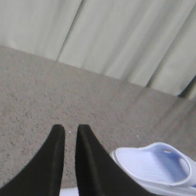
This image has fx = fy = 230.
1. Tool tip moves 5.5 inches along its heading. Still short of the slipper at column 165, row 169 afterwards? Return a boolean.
True
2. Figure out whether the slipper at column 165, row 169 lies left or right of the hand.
Right.
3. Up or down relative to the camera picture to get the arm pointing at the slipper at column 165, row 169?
Down.
